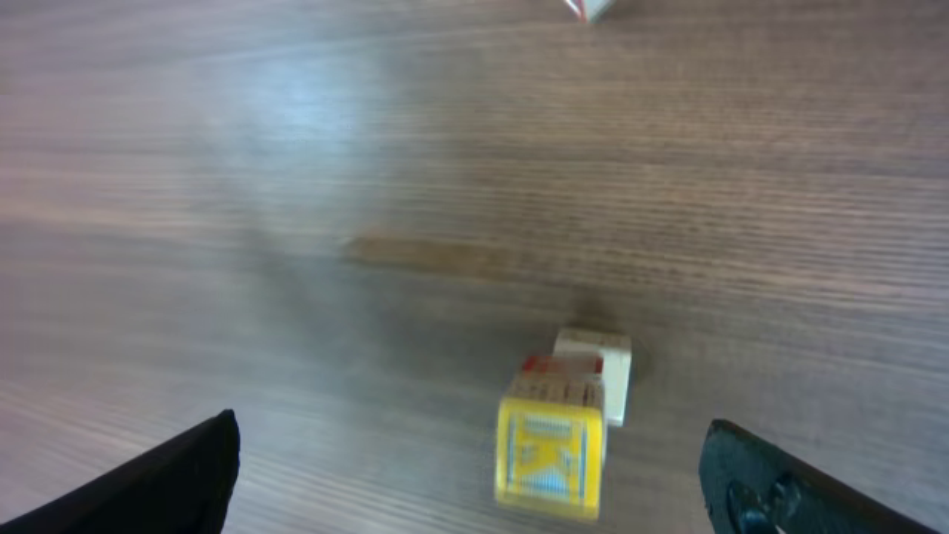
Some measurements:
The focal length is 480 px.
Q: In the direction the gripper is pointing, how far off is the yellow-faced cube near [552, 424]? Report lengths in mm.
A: approx. 34 mm
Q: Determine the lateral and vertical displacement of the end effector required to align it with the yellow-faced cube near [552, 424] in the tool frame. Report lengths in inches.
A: right by 0.9 in / down by 1.1 in
